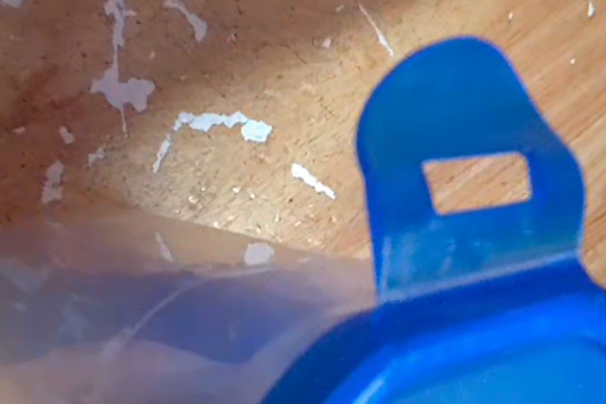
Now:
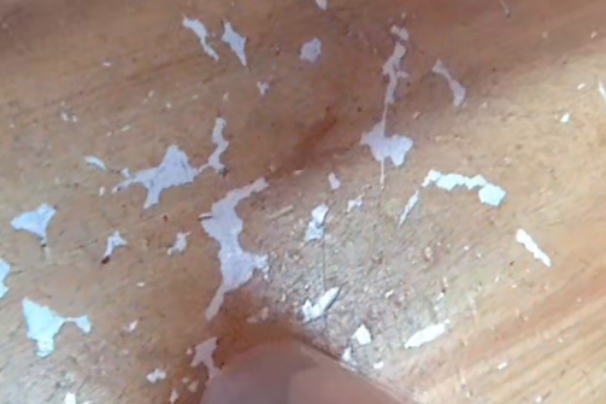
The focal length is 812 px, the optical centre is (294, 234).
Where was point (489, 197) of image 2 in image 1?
[254, 133]
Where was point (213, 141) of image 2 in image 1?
out of view
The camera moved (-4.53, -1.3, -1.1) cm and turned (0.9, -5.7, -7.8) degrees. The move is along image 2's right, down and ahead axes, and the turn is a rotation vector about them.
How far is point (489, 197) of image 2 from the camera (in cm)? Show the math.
Same point in image 1: (254, 133)
Lens distortion: small, but non-square pixels can throw off triangulation
Estimated depth ≈ 25.3 cm
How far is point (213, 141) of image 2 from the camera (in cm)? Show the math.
Same point in image 1: out of view, so can't triangulate
Estimated depth ≈ 20.7 cm
